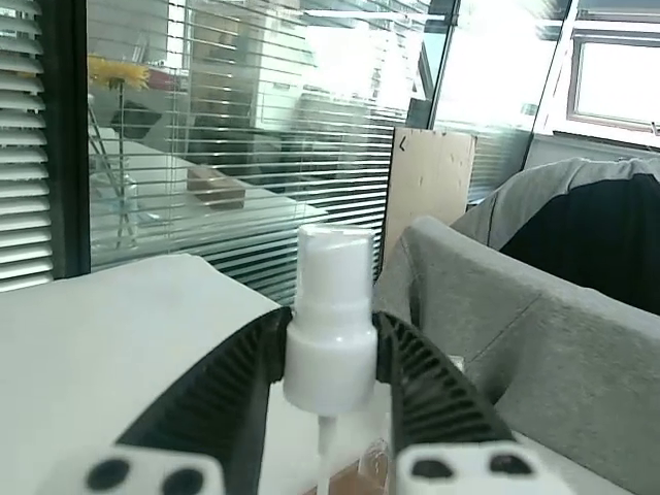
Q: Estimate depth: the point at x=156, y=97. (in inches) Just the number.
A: 29.6
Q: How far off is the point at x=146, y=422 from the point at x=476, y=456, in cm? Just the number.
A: 5.8
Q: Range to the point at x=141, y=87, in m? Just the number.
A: 0.727
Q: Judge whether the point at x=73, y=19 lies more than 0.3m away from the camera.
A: Yes.
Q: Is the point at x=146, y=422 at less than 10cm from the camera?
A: Yes.
